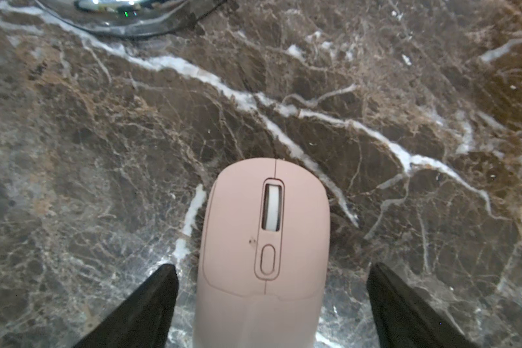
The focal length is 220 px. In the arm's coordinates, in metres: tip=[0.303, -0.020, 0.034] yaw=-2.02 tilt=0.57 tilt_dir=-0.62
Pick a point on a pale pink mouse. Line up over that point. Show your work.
Pale pink mouse: at (266, 244)
Spot straight below the gripper: (271, 276)
Gap right in the image ≈ -0.002 m
Gap up in the image ≈ 0.013 m
Image right, in the arm's axes = (cos(yaw), sin(yaw)) = (cos(-2.02), sin(-2.02)) = (-0.434, -0.901)
Image up, in the arm's axes = (-sin(yaw), cos(yaw)) = (0.901, -0.434)
Move = gap right * image right + gap up * image up = -0.002 * (-0.434, -0.901) + 0.013 * (0.901, -0.434) = (0.013, -0.004) m
Target = tip + move = (0.303, -0.020) + (0.013, -0.004) = (0.316, -0.024) m
Distance to move = sqrt(0.013^2 + (-0.004)^2) = 0.014 m
Lined up already (within 0.02 m)? 0.014 < 0.02, so yes
